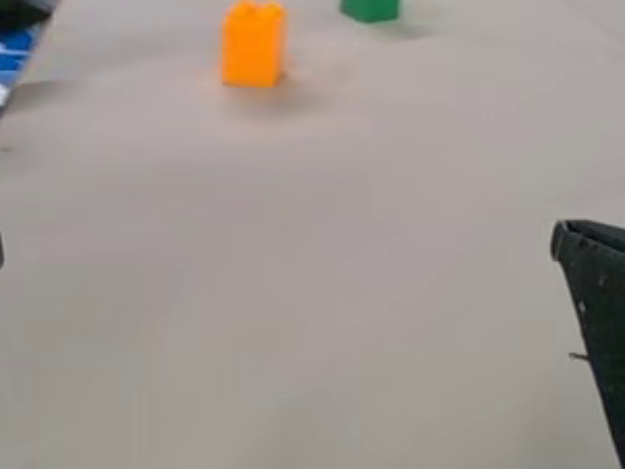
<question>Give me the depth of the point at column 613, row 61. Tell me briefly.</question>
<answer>Its depth is about 0.536 m.</answer>
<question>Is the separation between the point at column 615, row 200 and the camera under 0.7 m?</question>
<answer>Yes</answer>
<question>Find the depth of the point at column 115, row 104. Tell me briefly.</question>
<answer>0.433 m, roughly.</answer>
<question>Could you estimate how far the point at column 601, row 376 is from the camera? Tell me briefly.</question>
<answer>0.098 m from the camera.</answer>
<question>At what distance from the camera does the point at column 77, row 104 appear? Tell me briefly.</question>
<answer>About 0.429 m.</answer>
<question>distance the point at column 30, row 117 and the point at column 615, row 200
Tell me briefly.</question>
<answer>I'd say 0.285 m.</answer>
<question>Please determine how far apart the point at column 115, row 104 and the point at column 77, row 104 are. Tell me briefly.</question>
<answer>Roughly 0.020 m.</answer>
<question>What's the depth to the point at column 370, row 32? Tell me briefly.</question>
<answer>0.556 m.</answer>
